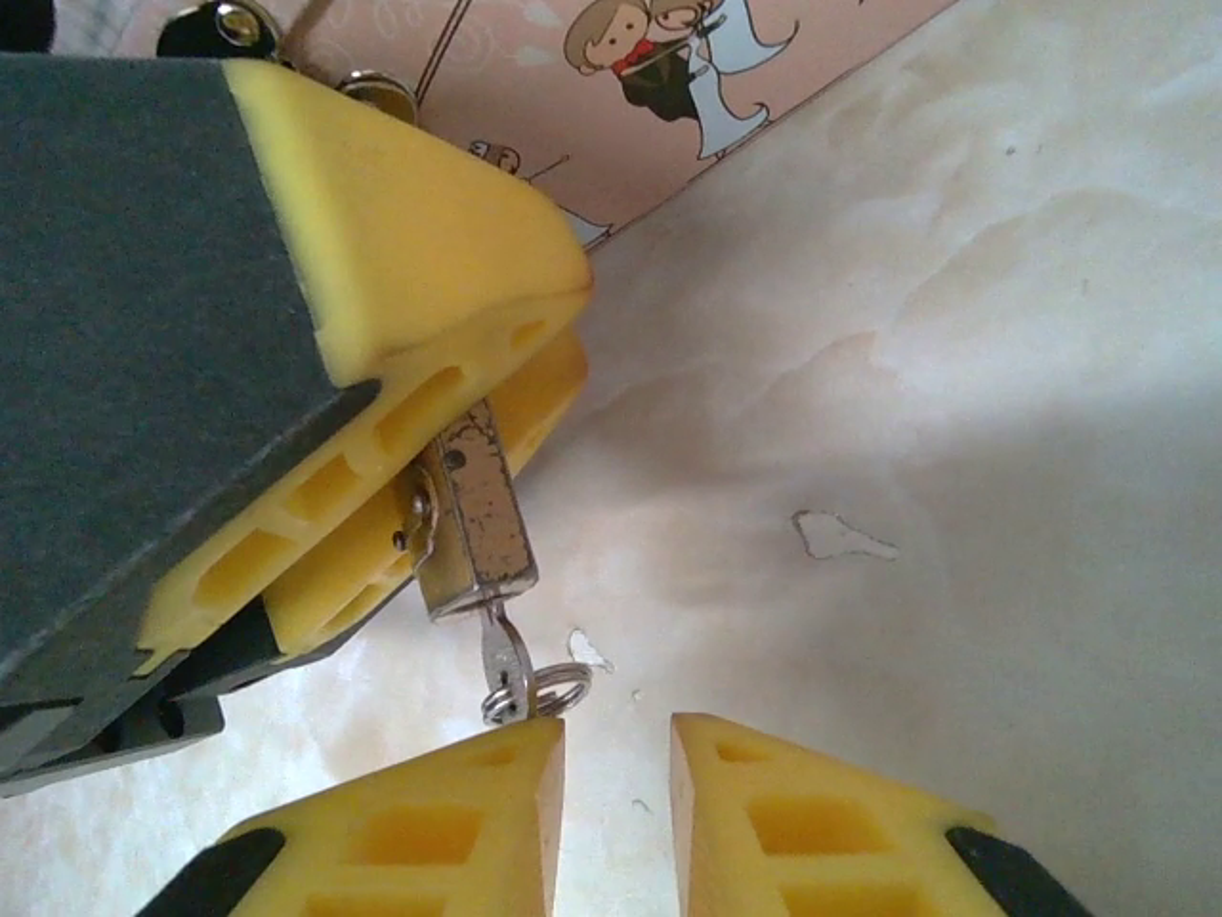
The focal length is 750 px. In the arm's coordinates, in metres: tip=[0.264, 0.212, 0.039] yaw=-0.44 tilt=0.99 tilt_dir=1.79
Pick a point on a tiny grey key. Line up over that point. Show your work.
Tiny grey key: pixel (503, 660)
Where the gripper would land: (746, 736)
Error right in the image: about -0.013 m
Error up in the image: about 0.011 m
Image right, in the arm's axes = (cos(yaw), sin(yaw)) = (cos(-0.44), sin(-0.44)) = (0.905, -0.426)
Image up, in the arm's axes = (-sin(yaw), cos(yaw)) = (0.426, 0.905)
Move = error right * image right + error up * image up = -0.013 * (0.905, -0.426) + 0.011 * (0.426, 0.905) = (-0.007, 0.015) m
Target = tip + move = (0.264, 0.212) + (-0.007, 0.015) = (0.257, 0.227) m
Length of the move = sqrt((-0.007)^2 + 0.015^2) = 0.017 m
Lined up to begin with (within 0.02 m)? 0.017 < 0.02, so yes
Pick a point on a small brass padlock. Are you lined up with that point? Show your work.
Small brass padlock: pixel (474, 512)
Where the gripper would land: (746, 736)
Error right in the image: about -0.001 m
Error up in the image: about 0.027 m
Image right, in the arm's axes = (cos(yaw), sin(yaw)) = (cos(-0.44), sin(-0.44)) = (0.905, -0.426)
Image up, in the arm's axes = (-sin(yaw), cos(yaw)) = (0.426, 0.905)
Move = error right * image right + error up * image up = -0.001 * (0.905, -0.426) + 0.027 * (0.426, 0.905) = (0.011, 0.025) m
Target = tip + move = (0.264, 0.212) + (0.011, 0.025) = (0.275, 0.237) m
Length of the move = sqrt(0.011^2 + 0.025^2) = 0.027 m
Lined up (within 0.02 m)? 0.027 >= 0.02, so no
